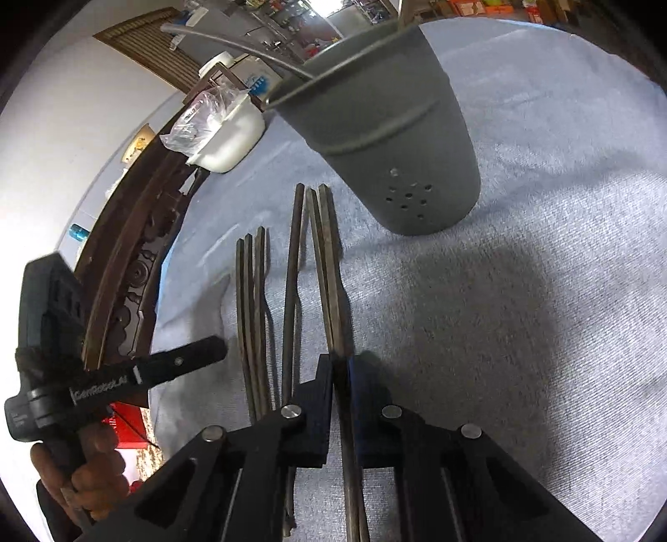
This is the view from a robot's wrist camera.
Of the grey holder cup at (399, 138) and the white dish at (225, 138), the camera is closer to the grey holder cup.
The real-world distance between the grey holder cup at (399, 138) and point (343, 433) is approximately 12.9 cm.
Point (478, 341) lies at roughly 9.3 cm from the camera.
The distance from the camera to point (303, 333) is 15.4 cm.
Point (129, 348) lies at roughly 38.2 cm from the camera.
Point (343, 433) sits 11.1 cm from the camera.
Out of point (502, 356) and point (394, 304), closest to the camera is point (502, 356).
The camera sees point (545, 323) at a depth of 7.7 cm.
